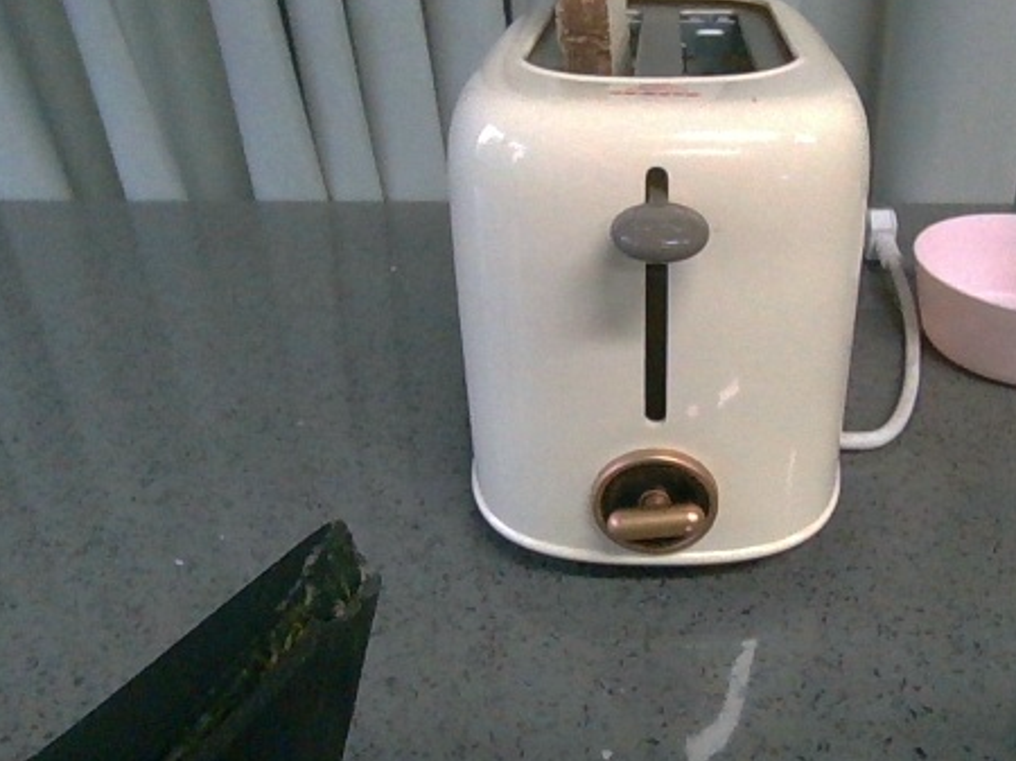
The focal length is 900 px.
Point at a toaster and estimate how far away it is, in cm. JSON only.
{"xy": [658, 224], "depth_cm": 22.0}
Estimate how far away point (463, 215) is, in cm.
25.6
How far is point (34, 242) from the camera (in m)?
0.563
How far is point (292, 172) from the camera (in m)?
0.619
